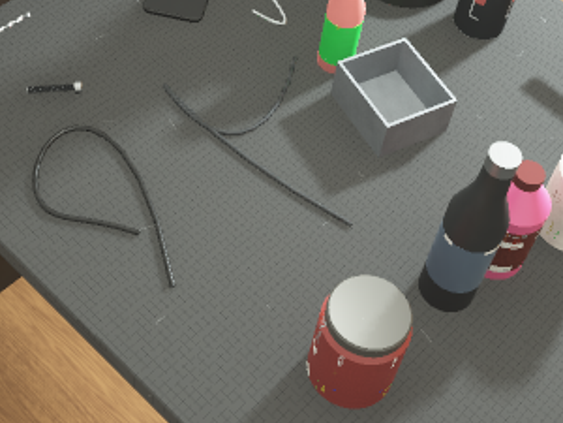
Which sits in front relative to the camera, the surface at (380,391) or the surface at (535,87)?

The surface at (380,391).

distance camera the surface at (359,313)

38.5 inches.

I'd like to know the distance between the surface at (477,273) and the bin at (393,94).

12.0 inches.

Distance from the surface at (552,215) to the surface at (359,313)?

11.7 inches.

Looking at this photo, what's the depth of the bin at (393,94)?

50.8 inches.

